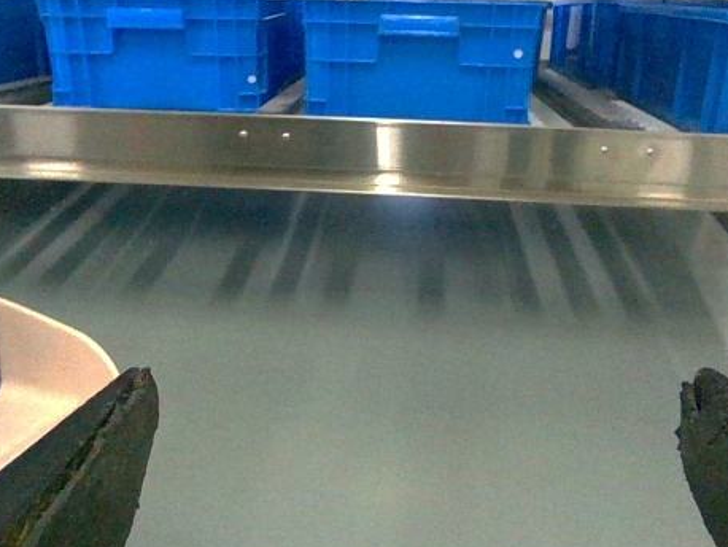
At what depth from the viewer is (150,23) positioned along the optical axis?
0.853 meters

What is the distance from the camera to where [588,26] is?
1.306 metres

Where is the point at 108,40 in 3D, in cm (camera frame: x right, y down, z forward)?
(-35.8, -32.7, 87.5)

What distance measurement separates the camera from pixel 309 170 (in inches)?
33.14

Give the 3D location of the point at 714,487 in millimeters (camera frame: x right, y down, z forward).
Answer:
(49, 30, 91)

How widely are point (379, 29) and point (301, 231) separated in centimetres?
58.4

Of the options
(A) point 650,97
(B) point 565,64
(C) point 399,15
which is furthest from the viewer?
(B) point 565,64

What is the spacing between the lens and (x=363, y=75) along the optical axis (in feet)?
2.784

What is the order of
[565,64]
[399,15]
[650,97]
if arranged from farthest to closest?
[565,64] > [650,97] > [399,15]

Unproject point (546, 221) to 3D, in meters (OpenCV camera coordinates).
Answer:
(0.388, -0.111, 1.372)

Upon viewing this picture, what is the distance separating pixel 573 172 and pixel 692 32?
27.1cm

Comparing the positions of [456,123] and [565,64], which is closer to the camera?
[456,123]

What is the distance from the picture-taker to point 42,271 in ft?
3.849

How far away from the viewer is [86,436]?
81 mm

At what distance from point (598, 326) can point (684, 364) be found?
5.41 inches

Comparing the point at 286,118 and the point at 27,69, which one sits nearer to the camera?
the point at 286,118

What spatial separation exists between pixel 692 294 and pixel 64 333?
1131mm

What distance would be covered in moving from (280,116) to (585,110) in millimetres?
502

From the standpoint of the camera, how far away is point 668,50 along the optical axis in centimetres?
95.4

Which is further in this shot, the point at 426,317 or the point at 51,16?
the point at 426,317

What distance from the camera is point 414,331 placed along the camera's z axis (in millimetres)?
1039

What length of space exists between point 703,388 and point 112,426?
3.26 inches

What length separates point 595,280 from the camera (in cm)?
117.6
